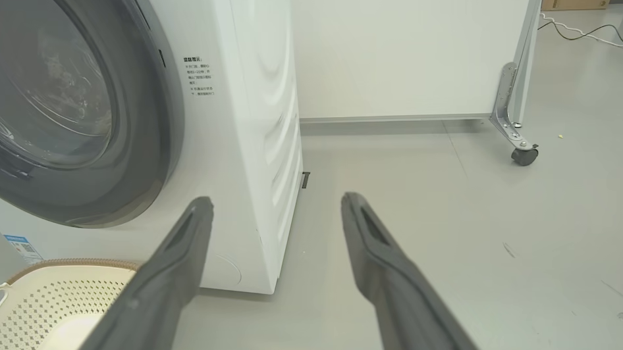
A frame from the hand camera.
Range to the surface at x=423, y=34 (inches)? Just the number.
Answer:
36
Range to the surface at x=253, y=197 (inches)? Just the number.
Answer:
18
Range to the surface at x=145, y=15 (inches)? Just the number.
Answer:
12
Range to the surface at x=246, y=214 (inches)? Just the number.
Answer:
19
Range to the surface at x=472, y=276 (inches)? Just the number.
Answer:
26
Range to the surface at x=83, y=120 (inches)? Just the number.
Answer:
18
